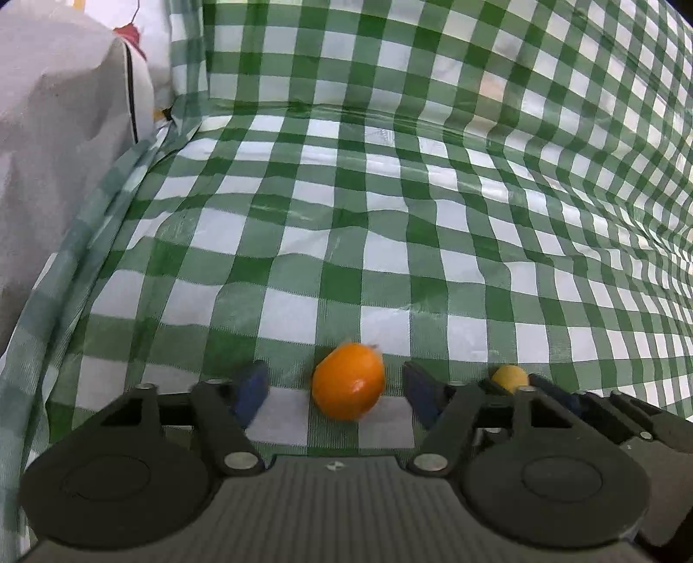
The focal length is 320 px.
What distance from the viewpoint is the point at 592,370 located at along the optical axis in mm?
207

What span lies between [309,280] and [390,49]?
27.1 centimetres

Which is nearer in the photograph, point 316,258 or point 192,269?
point 192,269

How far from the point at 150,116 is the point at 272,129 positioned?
13.1 cm

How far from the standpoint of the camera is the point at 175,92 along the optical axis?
0.248m

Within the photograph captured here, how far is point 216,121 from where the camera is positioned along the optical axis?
0.309m

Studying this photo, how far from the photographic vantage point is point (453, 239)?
0.256 m

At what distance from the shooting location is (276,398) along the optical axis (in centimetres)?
16.7

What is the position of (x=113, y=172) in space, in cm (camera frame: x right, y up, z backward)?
(-18.2, 9.4, -20.2)

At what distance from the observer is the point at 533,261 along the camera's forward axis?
0.262 metres

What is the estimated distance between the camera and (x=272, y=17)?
24.1 cm

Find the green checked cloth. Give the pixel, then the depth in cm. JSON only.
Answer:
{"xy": [390, 217], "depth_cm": 25.5}

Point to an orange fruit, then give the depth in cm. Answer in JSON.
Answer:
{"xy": [349, 381], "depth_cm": 15.2}

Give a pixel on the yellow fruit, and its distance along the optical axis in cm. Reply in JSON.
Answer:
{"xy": [510, 378], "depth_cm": 18.3}

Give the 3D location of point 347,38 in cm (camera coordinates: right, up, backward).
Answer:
(1.0, 26.4, -26.5)

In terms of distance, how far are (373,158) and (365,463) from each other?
29.4cm

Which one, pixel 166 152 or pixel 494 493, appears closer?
pixel 494 493

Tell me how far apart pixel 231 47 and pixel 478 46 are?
273 millimetres

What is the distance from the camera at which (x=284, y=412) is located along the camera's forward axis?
16.4 cm
